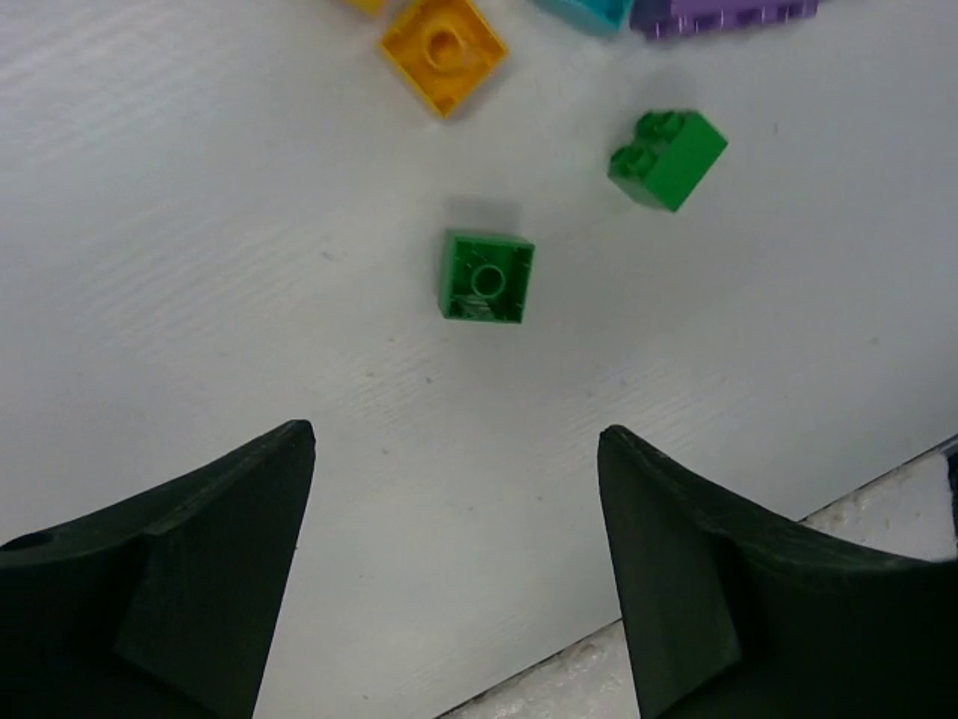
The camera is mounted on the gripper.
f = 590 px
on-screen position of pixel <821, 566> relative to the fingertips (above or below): Below.
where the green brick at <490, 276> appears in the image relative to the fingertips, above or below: Above.
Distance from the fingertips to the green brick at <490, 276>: 10.2 cm.
